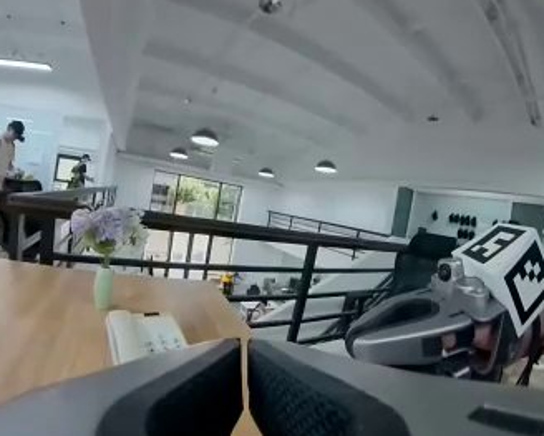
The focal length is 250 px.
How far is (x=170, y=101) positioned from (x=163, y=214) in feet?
16.873

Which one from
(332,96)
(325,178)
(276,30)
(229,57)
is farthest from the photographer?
(325,178)

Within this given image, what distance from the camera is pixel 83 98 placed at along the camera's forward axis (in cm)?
405.6

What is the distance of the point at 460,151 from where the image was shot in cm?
502.8

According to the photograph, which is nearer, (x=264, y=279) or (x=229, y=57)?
(x=229, y=57)

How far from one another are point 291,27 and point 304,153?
4057mm

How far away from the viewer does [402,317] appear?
243 millimetres

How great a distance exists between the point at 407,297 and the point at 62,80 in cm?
615.7

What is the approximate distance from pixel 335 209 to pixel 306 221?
87.3 cm

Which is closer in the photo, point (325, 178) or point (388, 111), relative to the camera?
point (388, 111)

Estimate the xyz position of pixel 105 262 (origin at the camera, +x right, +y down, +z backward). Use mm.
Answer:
(-463, 127, -606)

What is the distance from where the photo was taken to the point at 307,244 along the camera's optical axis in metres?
1.534

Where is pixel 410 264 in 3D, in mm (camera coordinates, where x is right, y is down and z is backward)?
(1030, 341, -1751)

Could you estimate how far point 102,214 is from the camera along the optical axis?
545 mm

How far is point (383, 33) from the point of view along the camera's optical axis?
9.329 feet

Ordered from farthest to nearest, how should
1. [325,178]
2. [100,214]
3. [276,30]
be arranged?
[325,178] → [276,30] → [100,214]

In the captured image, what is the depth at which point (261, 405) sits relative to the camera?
9.1 cm

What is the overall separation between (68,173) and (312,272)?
17.569 feet

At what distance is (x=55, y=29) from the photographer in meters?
2.580

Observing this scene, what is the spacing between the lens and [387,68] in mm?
3610

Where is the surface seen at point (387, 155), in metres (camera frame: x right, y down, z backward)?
(2.813, -1.521, -5.815)

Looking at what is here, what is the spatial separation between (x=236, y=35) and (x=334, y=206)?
4.852 metres

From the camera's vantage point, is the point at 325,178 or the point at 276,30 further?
the point at 325,178
